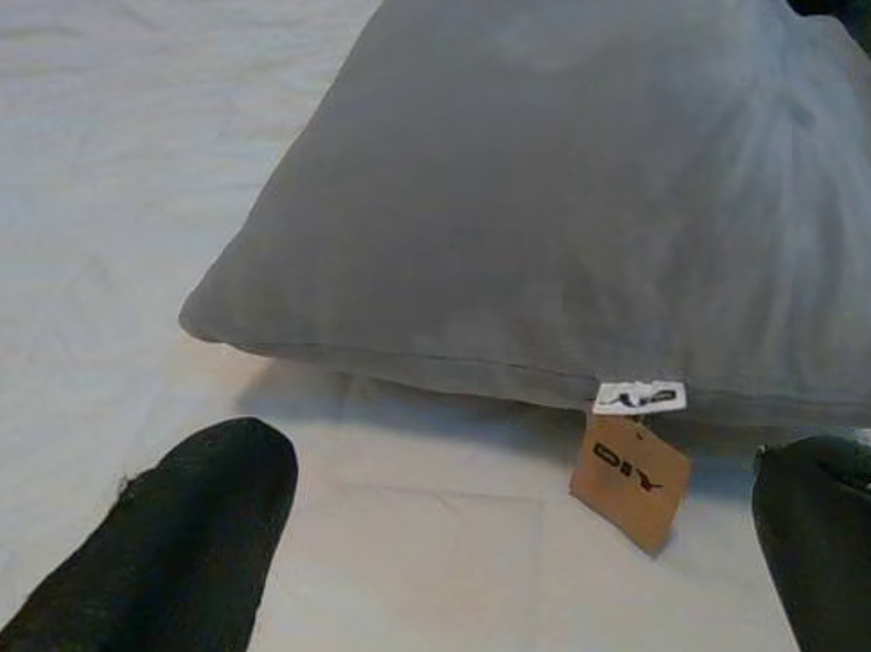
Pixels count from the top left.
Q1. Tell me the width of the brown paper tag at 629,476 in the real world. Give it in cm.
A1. About 4.0 cm.

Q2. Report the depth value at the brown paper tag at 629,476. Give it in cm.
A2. About 25.7 cm.

